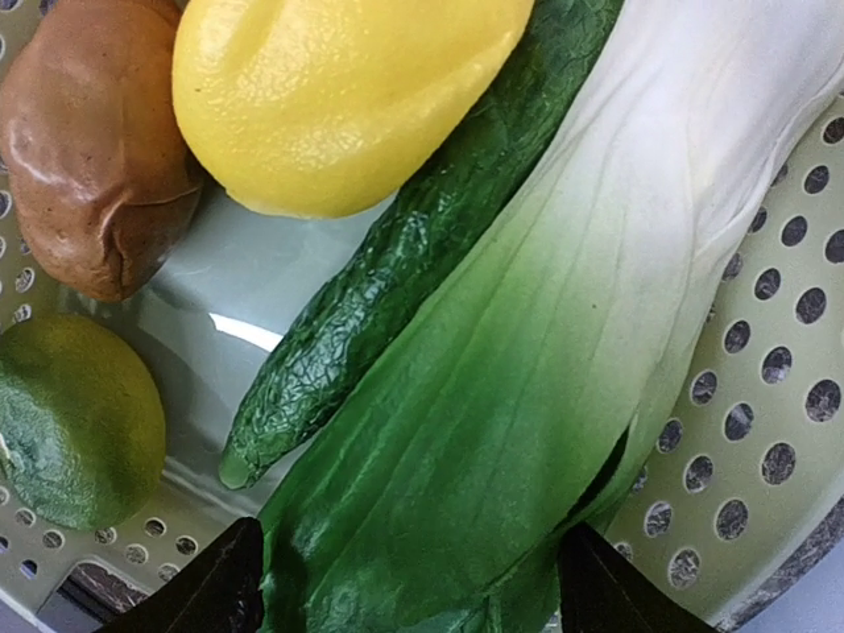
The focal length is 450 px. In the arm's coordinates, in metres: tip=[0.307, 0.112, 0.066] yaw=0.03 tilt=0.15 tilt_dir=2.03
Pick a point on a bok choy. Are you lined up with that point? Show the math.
Bok choy: at (420, 517)
Going straight down, the gripper lands at: (411, 546)
Offset right in the picture ≈ 0.003 m
Offset up in the picture ≈ 0.022 m
Picture right, in the arm's axes = (cos(yaw), sin(yaw)) = (cos(0.03), sin(0.03)) = (1.000, 0.030)
Picture up, in the arm's axes = (-sin(yaw), cos(yaw)) = (-0.030, 1.000)
Move = offset right × picture right + offset up × picture up = 0.003 × (1.000, 0.030) + 0.022 × (-0.030, 1.000) = (0.002, 0.022) m
Target = tip + move = (0.307, 0.112) + (0.002, 0.022) = (0.309, 0.134) m
Distance to move = √(0.002² + 0.022²) = 0.022 m
Lined up (within 0.02 m)? 0.022 ≥ 0.02, so no
